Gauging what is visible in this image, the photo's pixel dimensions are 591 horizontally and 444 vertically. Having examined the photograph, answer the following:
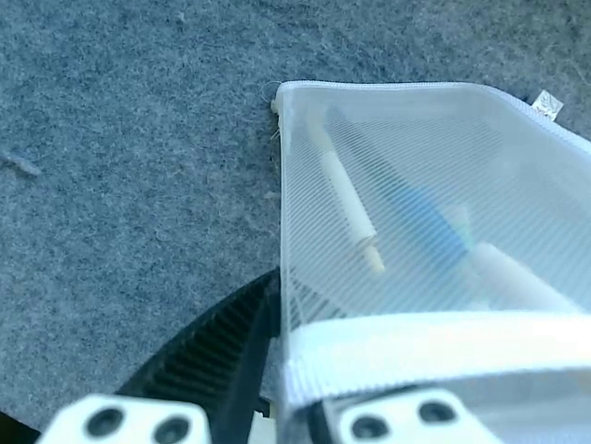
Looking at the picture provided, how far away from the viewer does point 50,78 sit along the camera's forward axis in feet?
0.857

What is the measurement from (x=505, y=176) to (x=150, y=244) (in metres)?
0.221

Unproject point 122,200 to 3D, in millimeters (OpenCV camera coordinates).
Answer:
(-111, -14, 271)

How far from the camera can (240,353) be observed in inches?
4.01

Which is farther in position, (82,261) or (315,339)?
(82,261)

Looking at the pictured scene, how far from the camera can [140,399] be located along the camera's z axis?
3.21 inches

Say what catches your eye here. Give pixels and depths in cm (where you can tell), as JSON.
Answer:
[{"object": "blue pen", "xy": [428, 229]}, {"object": "translucent white mesh pouch", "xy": [433, 157]}, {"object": "thick white marker", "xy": [514, 281]}, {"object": "grey carpeted tabletop", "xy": [116, 137], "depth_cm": 26.7}, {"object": "slim white pen", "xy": [346, 199]}]

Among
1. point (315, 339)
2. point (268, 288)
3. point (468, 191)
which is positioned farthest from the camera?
point (468, 191)

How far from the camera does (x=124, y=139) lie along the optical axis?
0.267 m

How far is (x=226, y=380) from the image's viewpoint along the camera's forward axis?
0.301 feet

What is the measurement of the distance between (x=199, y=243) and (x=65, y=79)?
0.131 metres

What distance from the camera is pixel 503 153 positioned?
9.97 inches

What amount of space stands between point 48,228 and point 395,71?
0.796 ft

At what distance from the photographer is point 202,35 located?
26.0cm

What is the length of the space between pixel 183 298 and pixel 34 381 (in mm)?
116

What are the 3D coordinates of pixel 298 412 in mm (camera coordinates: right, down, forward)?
(1, 41, 91)

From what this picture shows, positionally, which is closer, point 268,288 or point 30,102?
point 268,288

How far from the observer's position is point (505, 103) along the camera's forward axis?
0.869 ft
